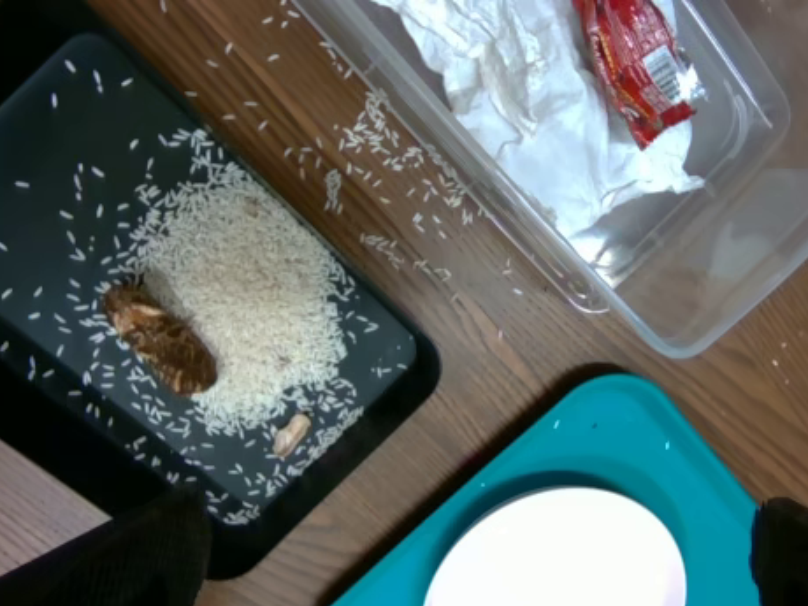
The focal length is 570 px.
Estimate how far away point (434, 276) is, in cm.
34.3
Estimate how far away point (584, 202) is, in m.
0.331
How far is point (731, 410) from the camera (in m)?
0.404
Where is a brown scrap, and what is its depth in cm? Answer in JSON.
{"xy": [164, 334], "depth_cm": 30.1}
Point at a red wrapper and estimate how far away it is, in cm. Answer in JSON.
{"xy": [638, 65], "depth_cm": 31.2}
